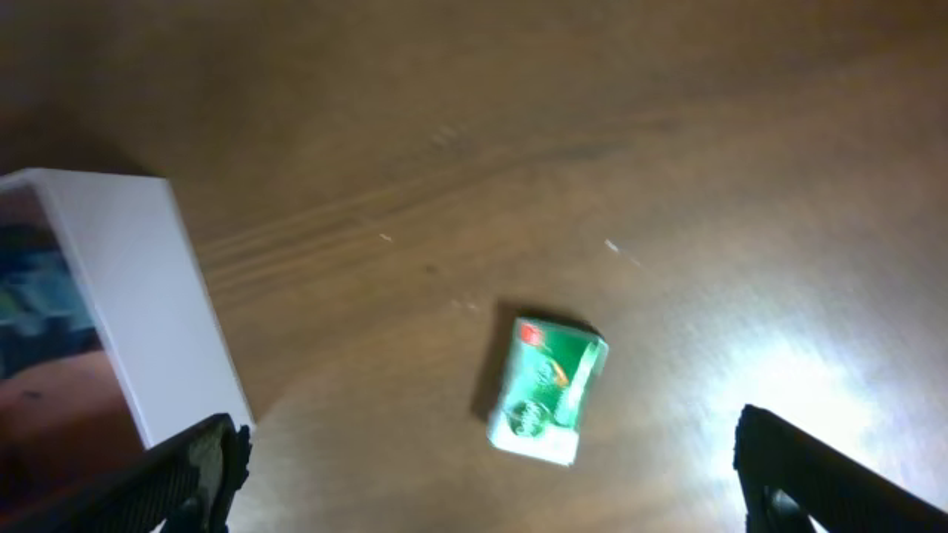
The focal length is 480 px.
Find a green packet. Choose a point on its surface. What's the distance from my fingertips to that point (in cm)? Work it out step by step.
Where the fingertips would meet: at (468, 441), depth ≈ 9.5 cm
Green packet: at (557, 353), depth ≈ 30.0 cm
Forward = object depth − fingertip depth = 30.0 − 9.5 = 20.5 cm
Right of the fingertips ≈ 5.5 cm
Down from the fingertips ≈ 2.0 cm
Distance = √(forward² + right² + down²) = √(20.5² + 5.5² + 2.0²) = 21.3 cm
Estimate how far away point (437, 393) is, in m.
0.340
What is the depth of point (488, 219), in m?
0.321
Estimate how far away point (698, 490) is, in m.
0.336
